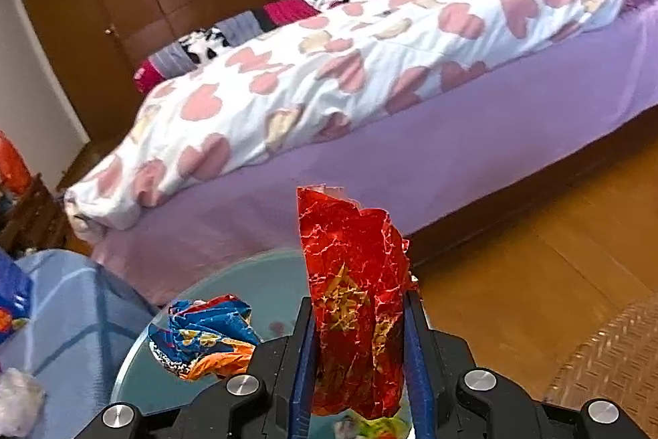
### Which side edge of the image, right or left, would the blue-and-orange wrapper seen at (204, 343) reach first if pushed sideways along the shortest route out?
Left.

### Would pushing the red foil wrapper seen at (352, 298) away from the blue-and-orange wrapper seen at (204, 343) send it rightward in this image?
Yes.

